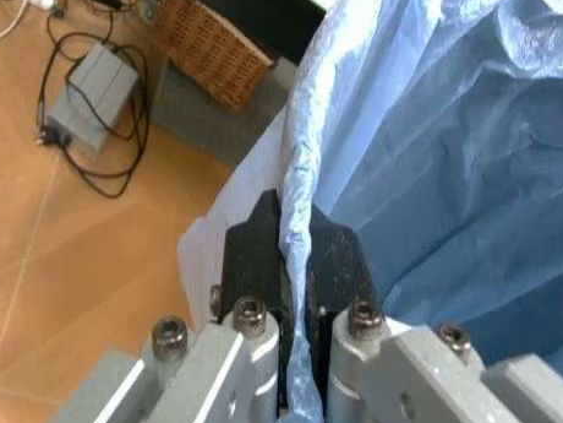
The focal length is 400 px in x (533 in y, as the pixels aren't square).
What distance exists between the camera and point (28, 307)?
75.6 cm

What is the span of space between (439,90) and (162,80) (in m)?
1.01

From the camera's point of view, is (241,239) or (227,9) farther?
(227,9)

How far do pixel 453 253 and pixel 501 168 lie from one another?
0.04 metres

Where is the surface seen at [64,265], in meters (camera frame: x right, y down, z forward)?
(-0.472, 0.088, 0.826)

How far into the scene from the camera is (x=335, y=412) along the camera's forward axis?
94 millimetres

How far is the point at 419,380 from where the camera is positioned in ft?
0.24

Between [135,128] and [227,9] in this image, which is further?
[135,128]

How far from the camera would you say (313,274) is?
0.10 meters

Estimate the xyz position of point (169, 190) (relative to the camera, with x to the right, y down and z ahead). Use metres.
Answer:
(-0.303, -0.041, 1.055)

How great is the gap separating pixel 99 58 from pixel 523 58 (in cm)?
108.5

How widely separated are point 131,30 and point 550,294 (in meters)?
1.25

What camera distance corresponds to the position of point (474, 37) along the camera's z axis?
169 millimetres

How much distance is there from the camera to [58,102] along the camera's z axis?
92.3 cm

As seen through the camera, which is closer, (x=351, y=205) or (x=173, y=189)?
(x=351, y=205)

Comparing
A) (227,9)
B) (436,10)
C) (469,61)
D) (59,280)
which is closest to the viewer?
(436,10)

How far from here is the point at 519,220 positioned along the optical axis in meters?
0.22

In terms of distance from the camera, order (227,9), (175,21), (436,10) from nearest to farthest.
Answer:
(436,10) → (227,9) → (175,21)

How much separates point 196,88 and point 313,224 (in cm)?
106.6

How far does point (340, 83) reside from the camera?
130 mm

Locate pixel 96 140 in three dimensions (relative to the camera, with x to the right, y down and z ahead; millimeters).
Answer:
(-460, -132, 953)

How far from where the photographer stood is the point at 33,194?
0.85m

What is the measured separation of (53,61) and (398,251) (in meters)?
1.07
